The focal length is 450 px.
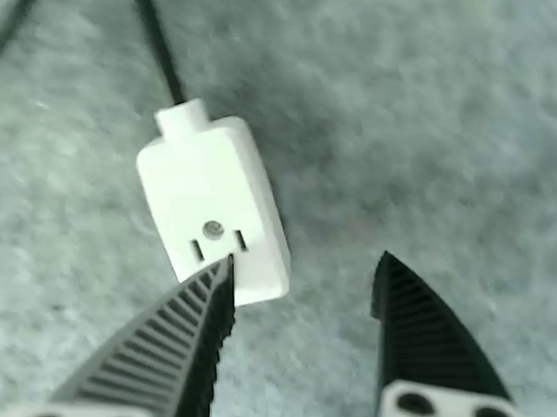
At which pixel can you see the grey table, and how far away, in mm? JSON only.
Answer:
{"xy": [461, 107], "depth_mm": 124}

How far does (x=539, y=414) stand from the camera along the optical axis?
16.0cm

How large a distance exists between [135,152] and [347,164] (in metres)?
0.061

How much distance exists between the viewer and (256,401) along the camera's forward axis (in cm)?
16.0

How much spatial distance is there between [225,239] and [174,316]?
29mm

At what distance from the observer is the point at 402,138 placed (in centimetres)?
12.7

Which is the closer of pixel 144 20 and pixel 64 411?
pixel 64 411

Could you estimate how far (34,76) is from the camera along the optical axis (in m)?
0.123

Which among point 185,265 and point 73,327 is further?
point 73,327

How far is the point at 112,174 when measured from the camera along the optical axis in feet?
0.435

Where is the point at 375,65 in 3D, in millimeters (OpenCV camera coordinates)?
(26, -38, 120)

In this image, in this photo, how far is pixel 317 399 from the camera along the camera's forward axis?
15.9 centimetres

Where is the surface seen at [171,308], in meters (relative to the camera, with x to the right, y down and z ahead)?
(-0.024, 0.022, 0.101)

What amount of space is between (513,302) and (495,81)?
7.0 cm

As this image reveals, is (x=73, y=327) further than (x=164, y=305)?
Yes

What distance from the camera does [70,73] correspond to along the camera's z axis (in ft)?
0.403

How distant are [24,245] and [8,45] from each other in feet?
0.196

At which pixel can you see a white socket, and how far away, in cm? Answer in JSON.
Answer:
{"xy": [212, 198], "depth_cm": 11.8}

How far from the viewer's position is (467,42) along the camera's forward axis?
0.118m
